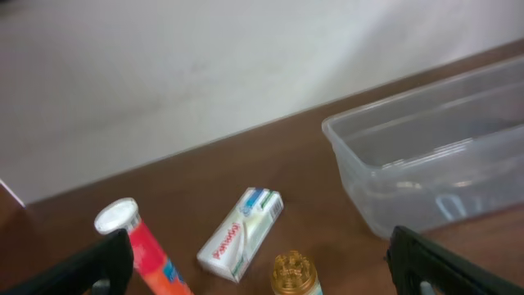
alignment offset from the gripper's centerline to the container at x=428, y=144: 22.7 cm right, then 8.3 cm down
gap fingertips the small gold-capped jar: 13.7 cm
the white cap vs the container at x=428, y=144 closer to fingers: the white cap
